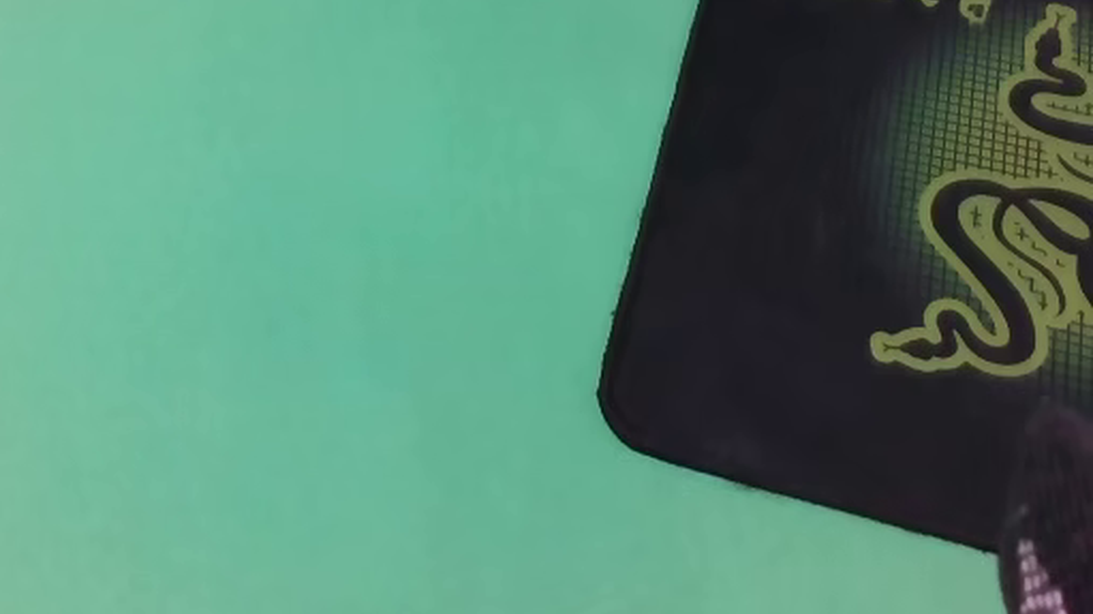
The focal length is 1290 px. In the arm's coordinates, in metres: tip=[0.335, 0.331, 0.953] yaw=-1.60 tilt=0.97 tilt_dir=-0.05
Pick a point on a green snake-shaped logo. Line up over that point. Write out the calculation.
Green snake-shaped logo: at (1014, 238)
Where the gripper would land: below the image
Error right in the image ≈ 0.182 m
Error up in the image ≈ 0.159 m
Image right, in the arm's axes = (cos(yaw), sin(yaw)) = (cos(-1.60), sin(-1.60)) = (-0.029, -1.000)
Image up, in the arm's axes = (-sin(yaw), cos(yaw)) = (1.000, -0.029)
Move = error right × image right + error up × image up = 0.182 × (-0.029, -1.000) + 0.159 × (1.000, -0.029) = (0.154, -0.187) m
Goal = tip + move = (0.335, 0.331) + (0.154, -0.187) = (0.489, 0.144) m
Distance to move = √(0.154² + (-0.187)²) = 0.242 m
Already lined up (within 0.02 m)? 0.242 ≥ 0.02, so no
